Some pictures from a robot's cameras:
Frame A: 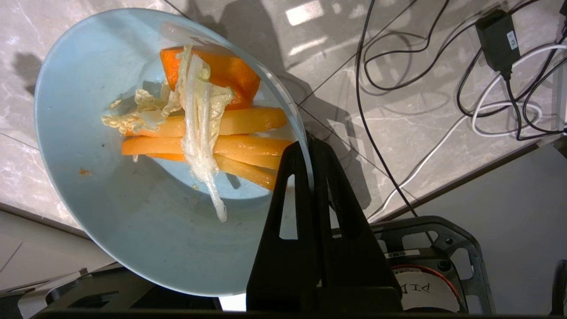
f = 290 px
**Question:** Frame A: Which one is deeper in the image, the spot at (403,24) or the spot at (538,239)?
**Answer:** the spot at (538,239)

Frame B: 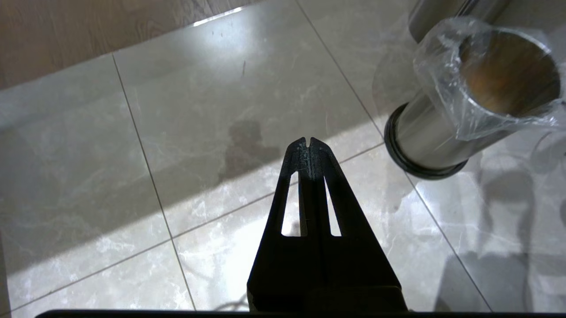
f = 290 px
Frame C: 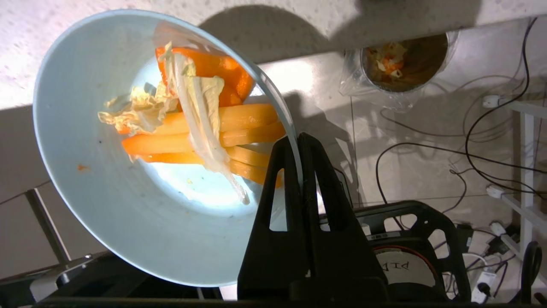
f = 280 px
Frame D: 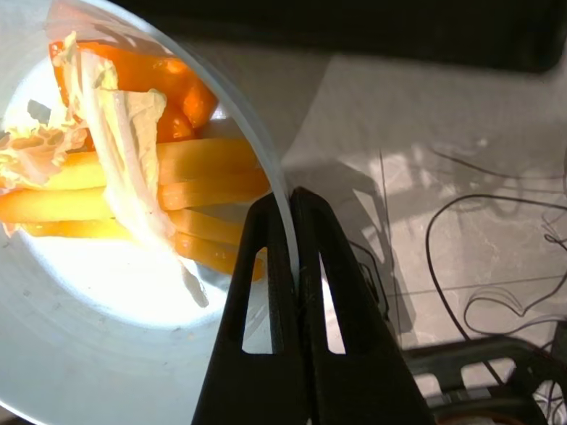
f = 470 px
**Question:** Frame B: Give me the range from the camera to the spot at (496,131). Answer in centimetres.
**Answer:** 45.9 centimetres

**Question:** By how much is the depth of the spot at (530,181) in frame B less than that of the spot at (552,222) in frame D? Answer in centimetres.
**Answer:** 32.1 centimetres

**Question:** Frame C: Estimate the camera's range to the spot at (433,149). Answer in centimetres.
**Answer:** 100.2 centimetres

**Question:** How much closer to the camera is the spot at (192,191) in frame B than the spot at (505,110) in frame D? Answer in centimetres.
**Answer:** 25.9 centimetres

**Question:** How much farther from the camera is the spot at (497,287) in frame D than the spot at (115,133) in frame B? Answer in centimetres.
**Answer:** 35.2 centimetres

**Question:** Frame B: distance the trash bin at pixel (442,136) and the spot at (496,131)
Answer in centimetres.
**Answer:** 14.7 centimetres

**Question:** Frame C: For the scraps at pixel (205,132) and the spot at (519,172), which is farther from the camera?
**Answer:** the spot at (519,172)

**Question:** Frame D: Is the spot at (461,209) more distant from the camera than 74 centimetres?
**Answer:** yes

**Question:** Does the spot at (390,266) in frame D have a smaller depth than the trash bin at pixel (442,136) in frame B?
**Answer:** no

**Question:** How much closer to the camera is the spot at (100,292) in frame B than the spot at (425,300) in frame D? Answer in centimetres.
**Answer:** 51.0 centimetres

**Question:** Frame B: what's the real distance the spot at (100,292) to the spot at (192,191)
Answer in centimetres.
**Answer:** 30.0 centimetres

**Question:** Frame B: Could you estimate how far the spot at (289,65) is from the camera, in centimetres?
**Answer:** 87.7 centimetres

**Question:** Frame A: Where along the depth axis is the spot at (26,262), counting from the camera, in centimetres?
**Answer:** 87.3 centimetres

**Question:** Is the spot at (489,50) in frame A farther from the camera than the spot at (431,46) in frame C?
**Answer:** no

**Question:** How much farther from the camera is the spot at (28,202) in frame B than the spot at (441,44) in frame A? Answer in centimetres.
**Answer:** 14.3 centimetres

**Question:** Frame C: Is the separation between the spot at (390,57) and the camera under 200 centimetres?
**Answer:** yes

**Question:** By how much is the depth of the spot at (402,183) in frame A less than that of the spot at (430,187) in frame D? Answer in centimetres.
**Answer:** 18.7 centimetres

